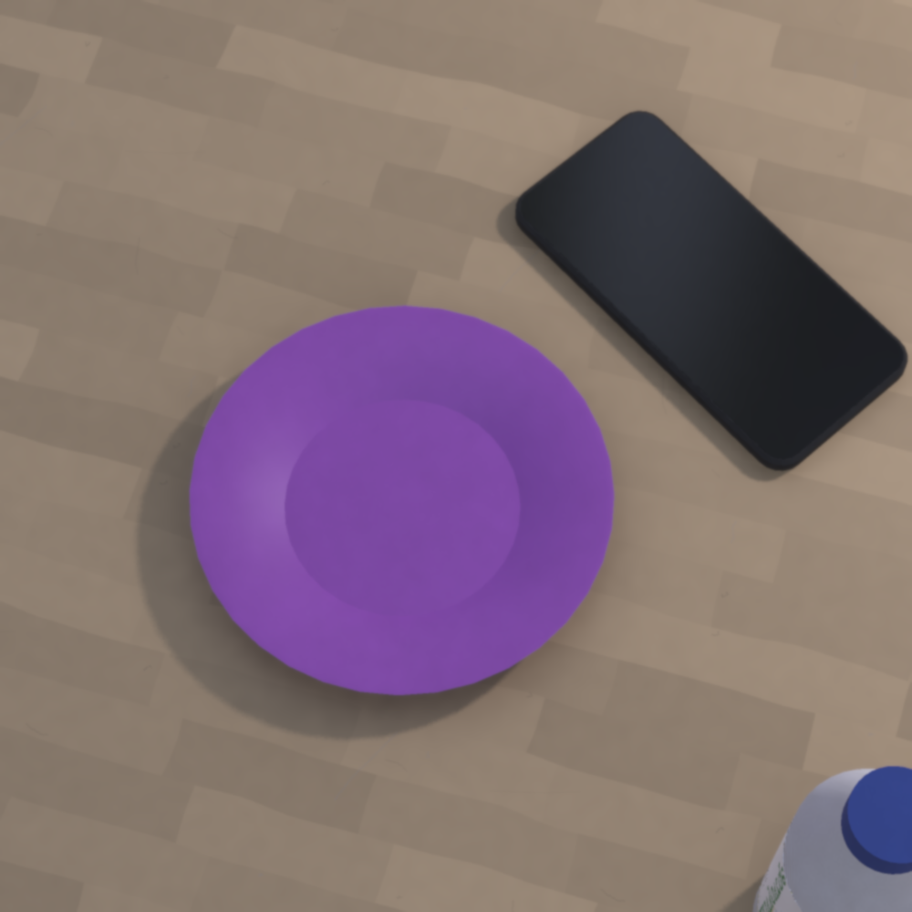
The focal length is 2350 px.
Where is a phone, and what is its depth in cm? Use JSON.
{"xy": [711, 289], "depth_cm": 92.2}
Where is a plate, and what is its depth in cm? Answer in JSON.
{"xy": [401, 500], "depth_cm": 88.8}
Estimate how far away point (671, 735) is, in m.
0.854
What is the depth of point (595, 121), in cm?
96.4
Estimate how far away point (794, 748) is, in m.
0.852
